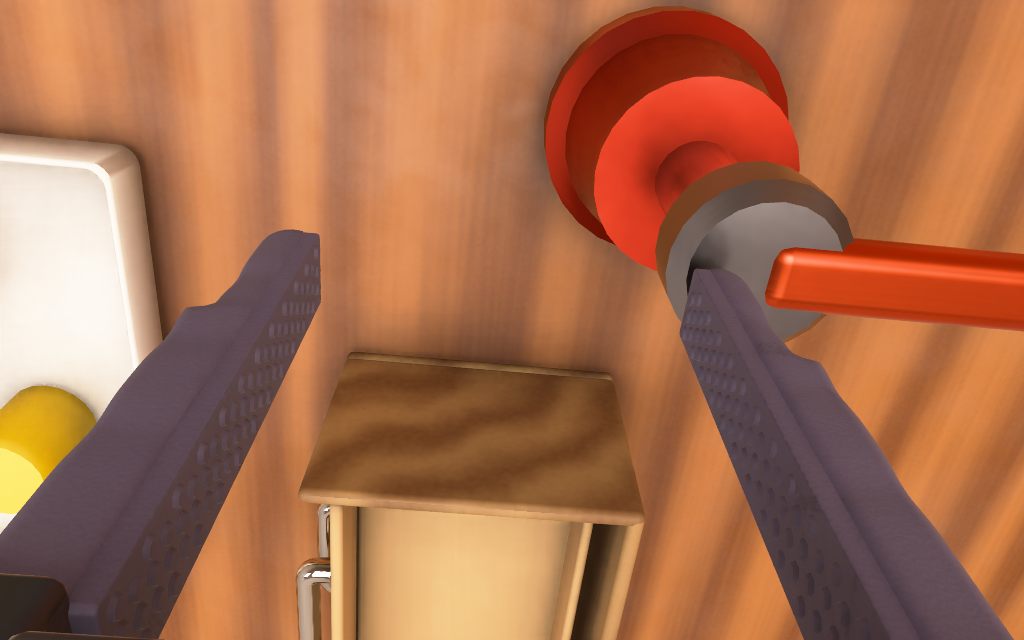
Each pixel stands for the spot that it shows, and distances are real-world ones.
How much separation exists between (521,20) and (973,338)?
0.243 meters

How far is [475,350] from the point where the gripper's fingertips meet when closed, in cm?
17.5

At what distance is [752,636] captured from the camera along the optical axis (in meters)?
0.430

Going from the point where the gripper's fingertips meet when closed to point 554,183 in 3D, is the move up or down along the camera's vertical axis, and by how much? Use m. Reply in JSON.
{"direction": "up", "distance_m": 0.044}

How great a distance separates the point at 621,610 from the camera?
0.283 meters

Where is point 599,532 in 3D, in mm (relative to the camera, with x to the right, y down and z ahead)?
(36, 88, 315)

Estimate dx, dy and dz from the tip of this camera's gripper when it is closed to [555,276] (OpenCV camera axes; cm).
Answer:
(2.0, -1.1, 15.6)

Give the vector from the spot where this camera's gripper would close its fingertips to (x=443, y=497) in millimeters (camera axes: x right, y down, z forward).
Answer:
(-22, 69, 92)

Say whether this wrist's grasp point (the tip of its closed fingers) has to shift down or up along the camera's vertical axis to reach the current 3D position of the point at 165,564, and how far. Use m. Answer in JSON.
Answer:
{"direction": "down", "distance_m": 0.037}

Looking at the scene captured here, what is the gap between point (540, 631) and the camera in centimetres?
34.8

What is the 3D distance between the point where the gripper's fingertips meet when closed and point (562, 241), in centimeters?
15.2

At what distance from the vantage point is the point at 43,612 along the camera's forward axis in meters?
0.070

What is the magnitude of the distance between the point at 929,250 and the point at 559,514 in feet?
0.471

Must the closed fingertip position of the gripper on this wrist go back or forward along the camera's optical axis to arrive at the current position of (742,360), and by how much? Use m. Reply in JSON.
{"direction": "back", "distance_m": 0.036}

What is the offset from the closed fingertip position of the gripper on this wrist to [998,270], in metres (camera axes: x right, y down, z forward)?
(0.113, -0.004, 0.006)

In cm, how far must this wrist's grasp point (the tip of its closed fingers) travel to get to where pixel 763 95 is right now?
11.2

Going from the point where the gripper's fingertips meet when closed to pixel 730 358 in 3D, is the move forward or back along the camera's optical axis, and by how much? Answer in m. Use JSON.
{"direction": "back", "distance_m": 0.031}

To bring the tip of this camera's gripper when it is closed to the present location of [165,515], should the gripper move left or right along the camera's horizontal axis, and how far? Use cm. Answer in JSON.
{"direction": "left", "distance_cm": 3.9}

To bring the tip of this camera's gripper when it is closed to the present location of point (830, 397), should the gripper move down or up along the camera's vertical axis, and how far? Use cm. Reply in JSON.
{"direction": "down", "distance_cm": 2.0}

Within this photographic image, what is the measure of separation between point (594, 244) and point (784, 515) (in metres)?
0.217
